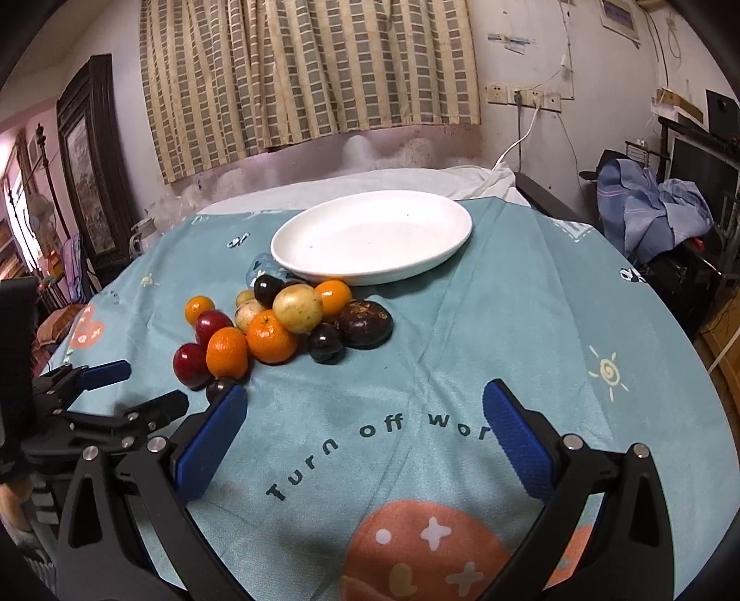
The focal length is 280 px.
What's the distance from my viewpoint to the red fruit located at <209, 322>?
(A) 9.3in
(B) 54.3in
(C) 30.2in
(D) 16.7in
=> (A) 9.3in
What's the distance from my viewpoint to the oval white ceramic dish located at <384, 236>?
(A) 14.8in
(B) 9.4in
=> (A) 14.8in
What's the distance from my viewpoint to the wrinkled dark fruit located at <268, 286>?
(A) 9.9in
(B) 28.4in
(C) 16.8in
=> (A) 9.9in
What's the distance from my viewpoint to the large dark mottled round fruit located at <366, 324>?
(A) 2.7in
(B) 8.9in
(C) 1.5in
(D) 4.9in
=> (B) 8.9in
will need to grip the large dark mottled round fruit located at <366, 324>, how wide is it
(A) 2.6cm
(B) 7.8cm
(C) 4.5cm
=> (C) 4.5cm
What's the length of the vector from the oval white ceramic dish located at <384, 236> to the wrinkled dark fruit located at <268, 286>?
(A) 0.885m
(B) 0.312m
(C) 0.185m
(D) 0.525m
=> (C) 0.185m
